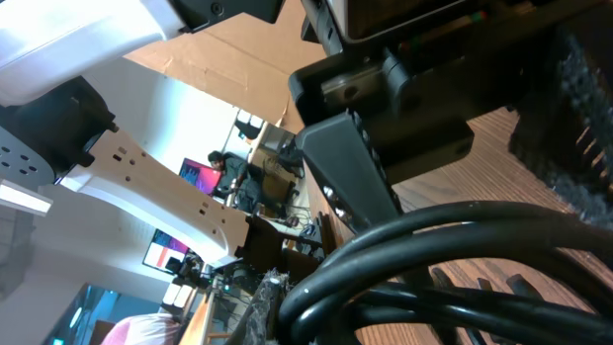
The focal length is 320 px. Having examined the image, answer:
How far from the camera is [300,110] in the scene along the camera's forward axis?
11.8cm

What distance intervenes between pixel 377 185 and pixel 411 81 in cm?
3.6

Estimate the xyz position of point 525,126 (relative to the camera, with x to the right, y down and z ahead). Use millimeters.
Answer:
(90, -19, 131)

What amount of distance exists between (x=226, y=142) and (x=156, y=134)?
680 mm

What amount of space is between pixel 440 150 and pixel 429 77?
4.8cm

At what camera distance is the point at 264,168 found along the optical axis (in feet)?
9.876

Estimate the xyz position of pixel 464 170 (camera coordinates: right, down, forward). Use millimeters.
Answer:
(154, -2, 314)

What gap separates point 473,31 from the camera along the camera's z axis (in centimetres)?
10.3

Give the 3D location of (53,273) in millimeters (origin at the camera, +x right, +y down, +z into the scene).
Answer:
(-2792, 1115, 3490)

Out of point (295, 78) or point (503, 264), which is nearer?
point (295, 78)

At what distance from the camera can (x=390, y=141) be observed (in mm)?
140

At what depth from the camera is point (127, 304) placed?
3.650m

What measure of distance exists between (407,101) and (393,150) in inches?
1.36

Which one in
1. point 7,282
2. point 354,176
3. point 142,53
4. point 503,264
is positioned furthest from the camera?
point 7,282

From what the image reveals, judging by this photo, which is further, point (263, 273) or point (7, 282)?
point (7, 282)

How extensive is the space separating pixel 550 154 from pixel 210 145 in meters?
3.207

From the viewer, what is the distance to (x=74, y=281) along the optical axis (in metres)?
3.546

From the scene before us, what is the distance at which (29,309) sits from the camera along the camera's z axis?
10.868 ft

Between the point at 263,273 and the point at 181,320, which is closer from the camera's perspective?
the point at 263,273

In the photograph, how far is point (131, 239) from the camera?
136.72 inches

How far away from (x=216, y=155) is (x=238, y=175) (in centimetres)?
29.6

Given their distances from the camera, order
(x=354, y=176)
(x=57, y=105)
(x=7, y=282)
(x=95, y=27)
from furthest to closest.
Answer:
(x=7, y=282), (x=57, y=105), (x=95, y=27), (x=354, y=176)

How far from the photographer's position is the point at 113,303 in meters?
3.612
